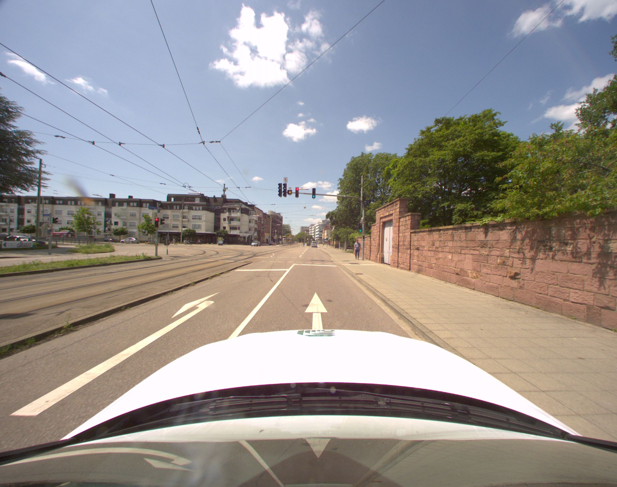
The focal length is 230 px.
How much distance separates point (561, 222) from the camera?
4.40 m

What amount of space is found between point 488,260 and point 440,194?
42.4 ft

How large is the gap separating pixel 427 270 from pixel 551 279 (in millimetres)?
5039

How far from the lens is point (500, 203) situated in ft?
16.5

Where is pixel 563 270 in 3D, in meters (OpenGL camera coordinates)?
(4.74, -0.53, -4.36)

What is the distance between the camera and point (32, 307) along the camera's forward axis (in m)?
4.89

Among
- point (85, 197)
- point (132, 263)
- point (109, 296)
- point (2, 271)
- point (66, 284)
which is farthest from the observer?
point (85, 197)

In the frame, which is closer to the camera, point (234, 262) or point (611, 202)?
point (611, 202)

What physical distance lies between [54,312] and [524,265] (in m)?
9.86

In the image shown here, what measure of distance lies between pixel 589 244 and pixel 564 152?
5.94 ft

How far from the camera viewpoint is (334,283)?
8350mm

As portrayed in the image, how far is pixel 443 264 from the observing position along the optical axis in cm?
839

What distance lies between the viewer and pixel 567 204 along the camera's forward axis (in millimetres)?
3831

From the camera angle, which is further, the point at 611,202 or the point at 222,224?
the point at 222,224

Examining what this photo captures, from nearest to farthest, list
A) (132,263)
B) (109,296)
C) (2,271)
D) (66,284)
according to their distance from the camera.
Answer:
(109,296)
(66,284)
(2,271)
(132,263)

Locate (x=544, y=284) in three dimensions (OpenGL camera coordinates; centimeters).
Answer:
(474, -85, -473)

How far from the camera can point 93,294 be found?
617 cm

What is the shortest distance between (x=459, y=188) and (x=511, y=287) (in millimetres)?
14603

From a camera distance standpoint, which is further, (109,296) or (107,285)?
(107,285)

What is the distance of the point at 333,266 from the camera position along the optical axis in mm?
14246

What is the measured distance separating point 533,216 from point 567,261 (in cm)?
103

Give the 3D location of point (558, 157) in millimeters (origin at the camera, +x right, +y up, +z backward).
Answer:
(4767, 1630, -4474)

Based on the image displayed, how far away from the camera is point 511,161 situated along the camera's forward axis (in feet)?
16.3
